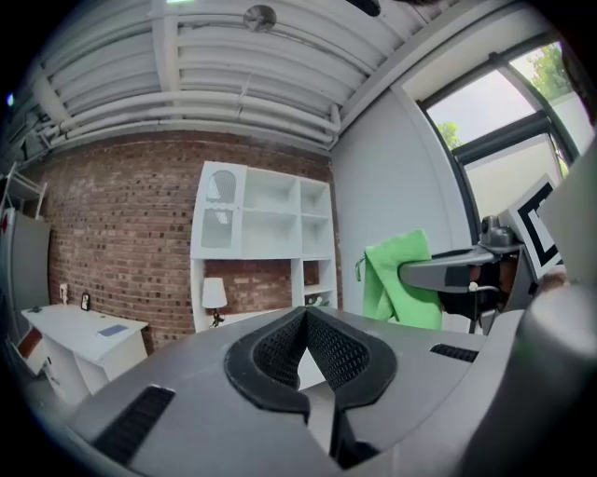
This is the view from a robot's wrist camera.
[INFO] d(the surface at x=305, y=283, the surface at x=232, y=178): 108 centimetres
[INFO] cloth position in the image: x=395, y=280
